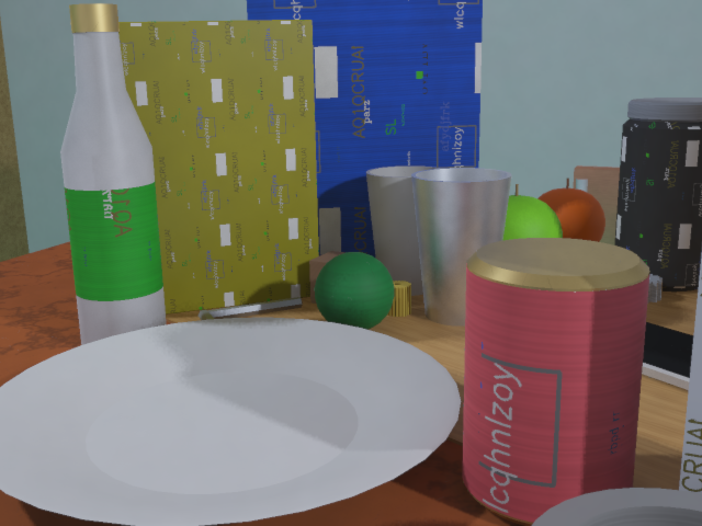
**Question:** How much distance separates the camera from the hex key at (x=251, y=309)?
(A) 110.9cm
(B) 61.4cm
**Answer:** B

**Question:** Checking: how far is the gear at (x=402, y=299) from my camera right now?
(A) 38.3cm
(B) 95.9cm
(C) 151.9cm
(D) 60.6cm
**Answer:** D

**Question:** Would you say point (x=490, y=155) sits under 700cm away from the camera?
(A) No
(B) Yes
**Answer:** B

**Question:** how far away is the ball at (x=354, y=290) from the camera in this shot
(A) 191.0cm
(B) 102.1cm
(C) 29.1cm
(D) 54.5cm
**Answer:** D

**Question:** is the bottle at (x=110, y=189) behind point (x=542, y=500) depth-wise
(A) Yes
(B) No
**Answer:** A

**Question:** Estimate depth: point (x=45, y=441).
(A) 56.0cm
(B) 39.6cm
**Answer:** B

